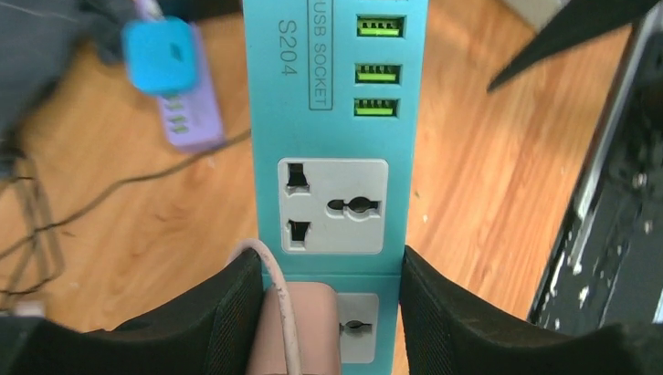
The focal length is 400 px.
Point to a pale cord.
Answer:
(278, 289)

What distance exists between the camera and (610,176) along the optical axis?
0.43 metres

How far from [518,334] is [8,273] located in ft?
1.42

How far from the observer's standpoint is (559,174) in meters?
0.42

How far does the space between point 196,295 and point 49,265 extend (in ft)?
1.15

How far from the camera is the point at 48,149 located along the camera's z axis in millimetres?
371

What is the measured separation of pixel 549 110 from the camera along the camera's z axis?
0.43 meters

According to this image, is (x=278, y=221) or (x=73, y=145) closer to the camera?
(x=278, y=221)

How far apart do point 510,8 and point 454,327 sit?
47.7 centimetres

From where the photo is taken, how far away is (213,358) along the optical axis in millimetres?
74

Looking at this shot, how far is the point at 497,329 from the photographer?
6.9cm

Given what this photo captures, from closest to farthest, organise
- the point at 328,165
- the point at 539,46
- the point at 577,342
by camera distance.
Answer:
the point at 577,342 < the point at 328,165 < the point at 539,46

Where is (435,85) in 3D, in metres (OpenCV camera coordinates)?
(0.111, -0.109, 0.424)

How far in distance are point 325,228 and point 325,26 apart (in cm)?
5.8

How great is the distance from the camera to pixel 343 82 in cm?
10.8

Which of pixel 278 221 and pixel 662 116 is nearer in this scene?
pixel 278 221

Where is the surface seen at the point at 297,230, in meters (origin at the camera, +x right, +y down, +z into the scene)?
(-0.011, 0.014, 0.125)

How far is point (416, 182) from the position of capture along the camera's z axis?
0.41m
